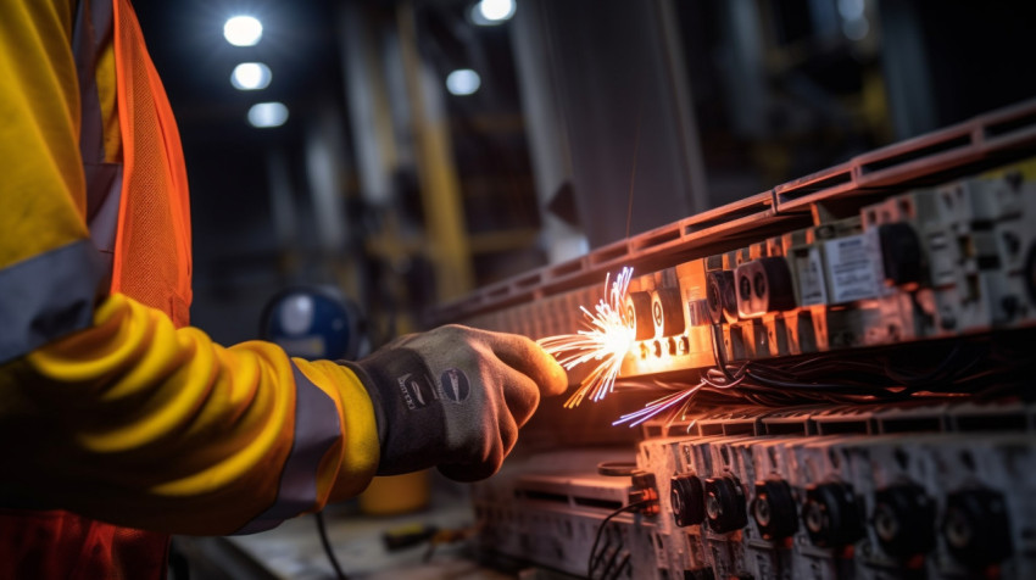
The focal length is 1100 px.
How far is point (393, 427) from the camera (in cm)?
96.4
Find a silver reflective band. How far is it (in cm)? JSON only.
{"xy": [301, 455], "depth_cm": 89.0}
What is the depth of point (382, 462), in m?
0.971
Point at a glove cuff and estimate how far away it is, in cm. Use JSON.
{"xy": [373, 400], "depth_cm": 96.4}
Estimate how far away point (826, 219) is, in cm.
89.2
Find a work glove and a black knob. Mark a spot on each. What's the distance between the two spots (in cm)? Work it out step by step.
Work glove: pixel (455, 399), depth ≈ 100.3 cm
Black knob: pixel (903, 520), depth ≈ 76.5 cm
Difference in the image plane ≈ 33.0 cm
Depth difference = 100.3 - 76.5 = 23.8 cm
Straight-line distance = √(difference in the image plane² + depth difference²) = √(33.0² + 23.8²) = 40.7 cm
